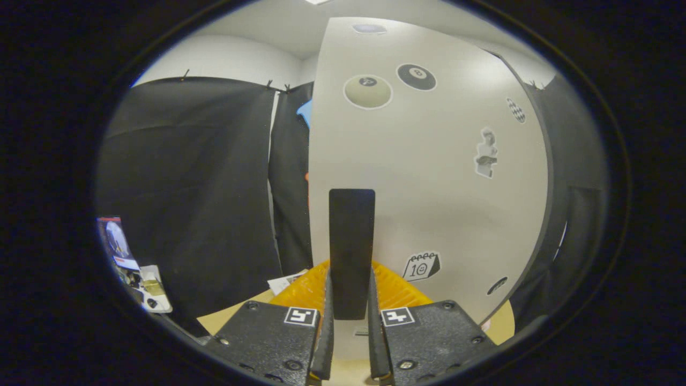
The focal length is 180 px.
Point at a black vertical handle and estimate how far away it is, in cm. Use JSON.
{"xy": [351, 201], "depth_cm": 12.1}
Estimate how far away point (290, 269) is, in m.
1.063
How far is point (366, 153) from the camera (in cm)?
14.9
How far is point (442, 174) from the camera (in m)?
0.145
